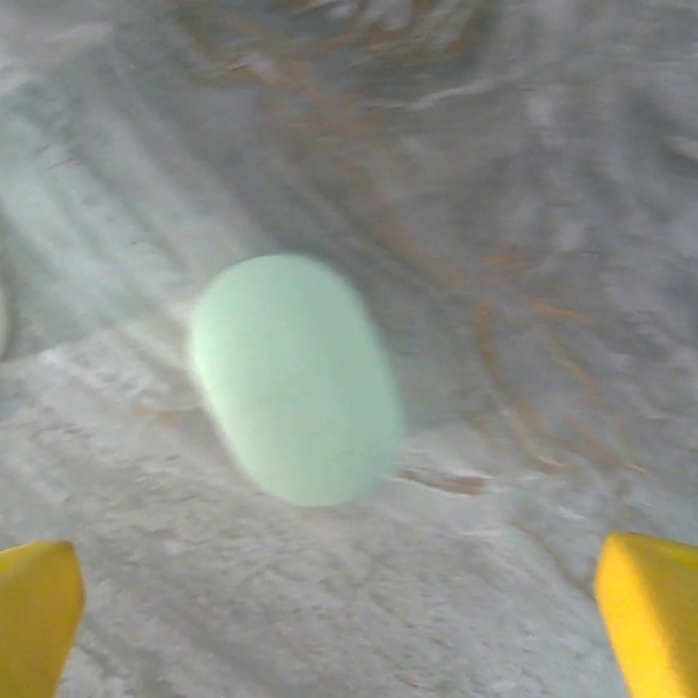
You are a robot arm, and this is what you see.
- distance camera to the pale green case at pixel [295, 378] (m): 0.15
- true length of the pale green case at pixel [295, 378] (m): 0.07
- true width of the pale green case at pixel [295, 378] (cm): 5
